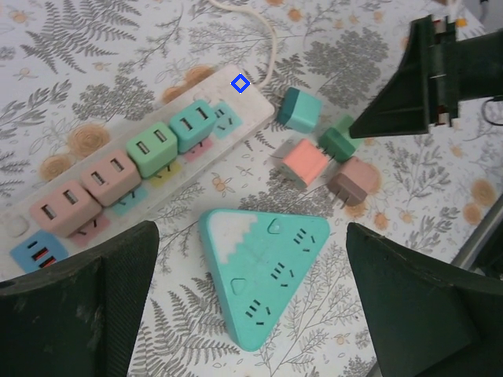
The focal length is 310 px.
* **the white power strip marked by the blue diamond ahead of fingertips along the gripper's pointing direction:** 233 mm.
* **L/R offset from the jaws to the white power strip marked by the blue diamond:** Left by 13 mm.
